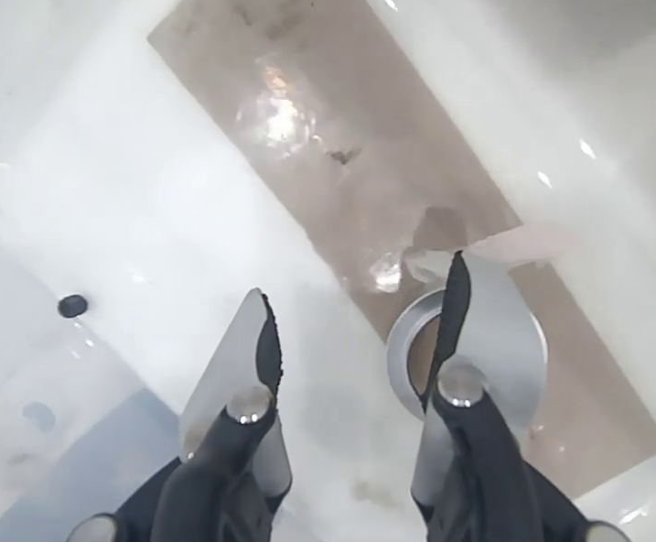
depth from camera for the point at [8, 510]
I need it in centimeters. ~18.7 cm
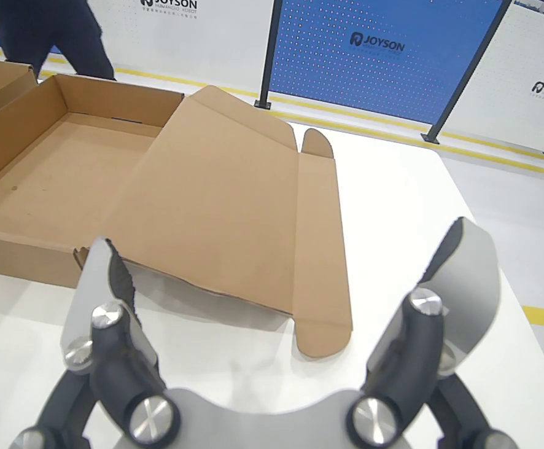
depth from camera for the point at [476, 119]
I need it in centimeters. ~236.2 cm
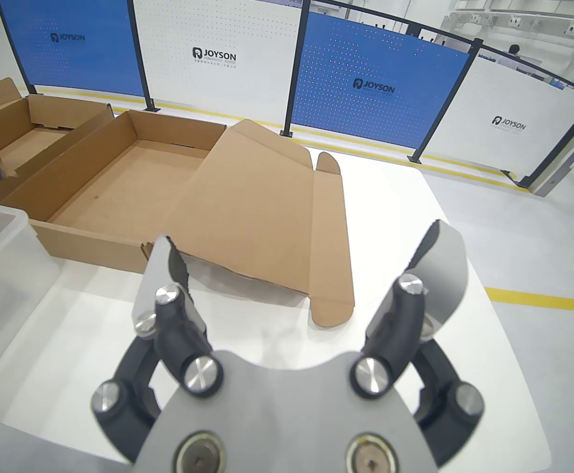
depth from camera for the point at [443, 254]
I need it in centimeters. ~8.2 cm
